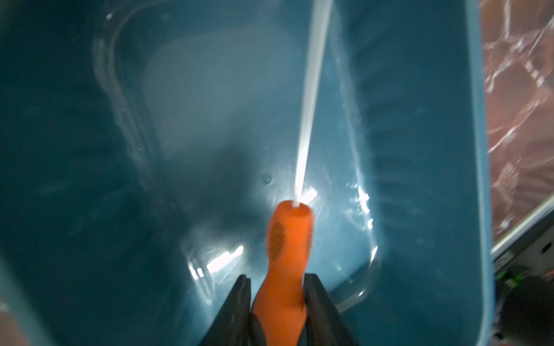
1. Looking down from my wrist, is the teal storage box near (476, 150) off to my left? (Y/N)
N
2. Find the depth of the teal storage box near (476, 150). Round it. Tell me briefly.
Close to 8 centimetres.
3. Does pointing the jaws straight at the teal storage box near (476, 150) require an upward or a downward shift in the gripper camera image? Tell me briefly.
Up from the camera's view.
